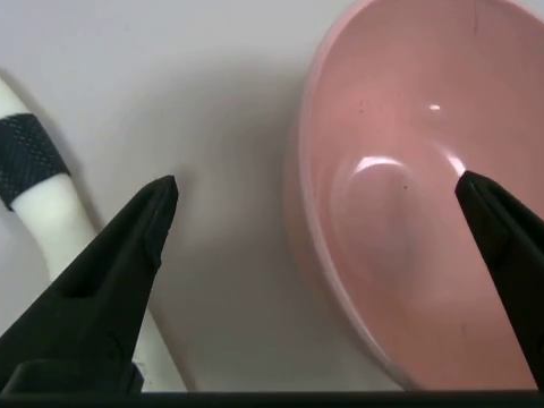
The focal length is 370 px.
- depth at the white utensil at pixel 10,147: 5.0 inches
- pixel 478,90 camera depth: 6.2 inches
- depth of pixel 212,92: 6.7 inches
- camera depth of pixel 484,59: 5.9 inches
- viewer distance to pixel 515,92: 6.0 inches
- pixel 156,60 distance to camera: 6.5 inches
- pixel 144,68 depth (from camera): 6.4 inches
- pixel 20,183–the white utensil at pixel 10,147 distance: 0.5 inches
